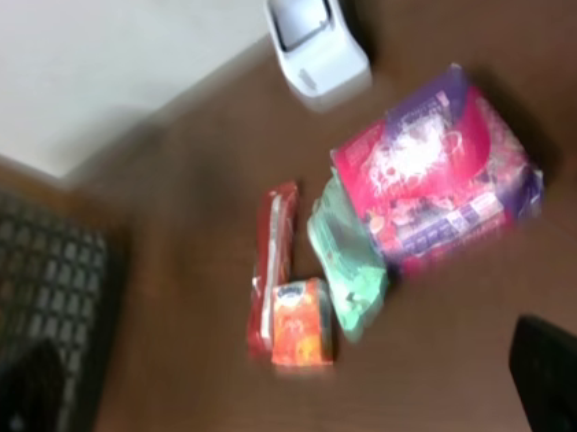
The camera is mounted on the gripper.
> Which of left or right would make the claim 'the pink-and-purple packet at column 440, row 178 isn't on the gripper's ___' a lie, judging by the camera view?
right
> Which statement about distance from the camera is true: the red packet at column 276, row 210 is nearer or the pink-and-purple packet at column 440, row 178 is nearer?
the pink-and-purple packet is nearer
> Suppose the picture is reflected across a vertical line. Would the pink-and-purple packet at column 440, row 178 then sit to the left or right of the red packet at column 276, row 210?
left
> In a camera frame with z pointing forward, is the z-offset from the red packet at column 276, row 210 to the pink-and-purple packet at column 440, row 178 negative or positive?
negative
